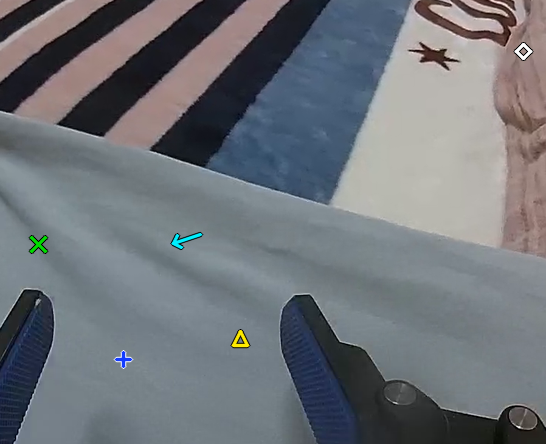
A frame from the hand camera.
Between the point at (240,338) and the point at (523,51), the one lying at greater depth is the point at (523,51).
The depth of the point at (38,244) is 19 centimetres.
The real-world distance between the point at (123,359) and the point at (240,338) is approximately 5 centimetres.
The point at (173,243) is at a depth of 20 centimetres.
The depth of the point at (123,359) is 17 centimetres.
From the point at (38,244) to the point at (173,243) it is 6 centimetres.
